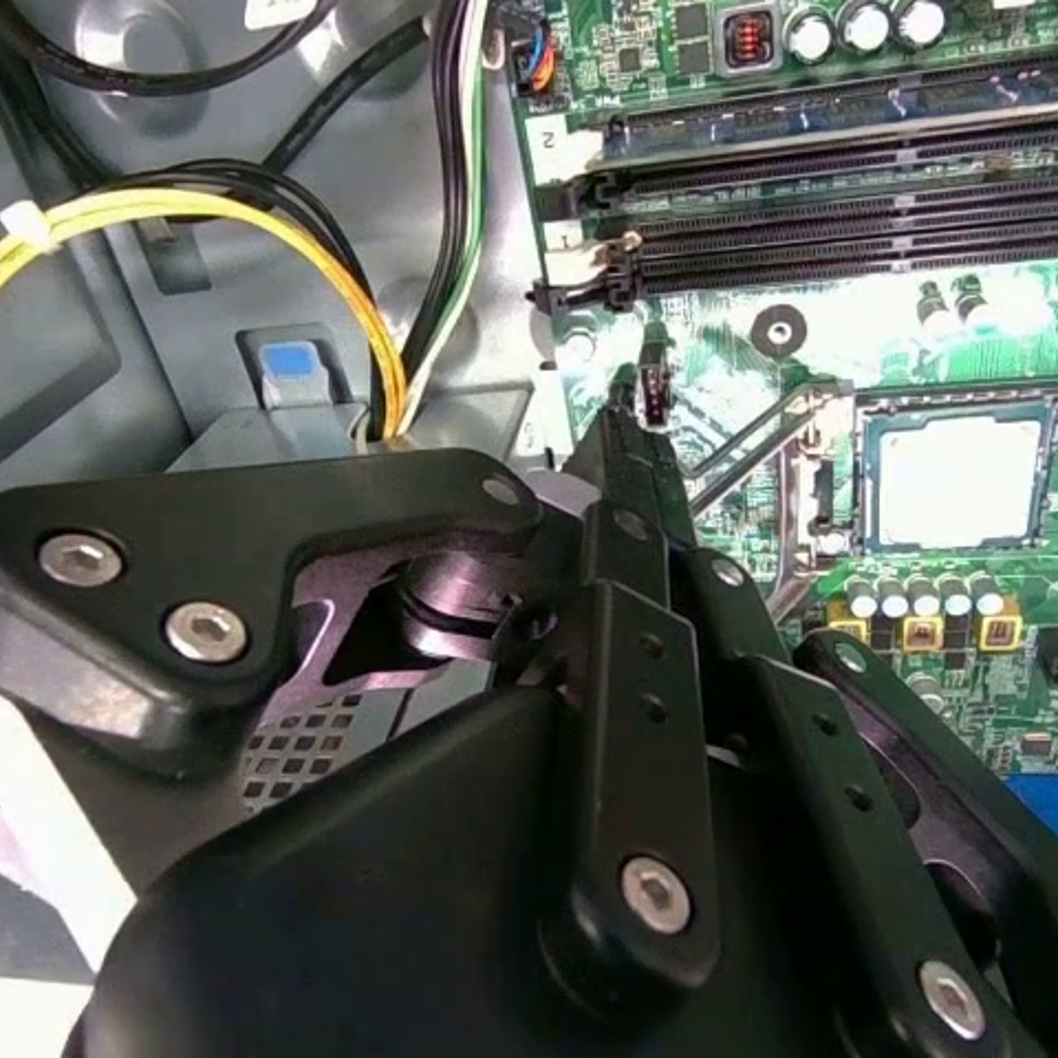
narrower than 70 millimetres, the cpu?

Yes

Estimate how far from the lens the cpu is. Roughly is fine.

193 millimetres

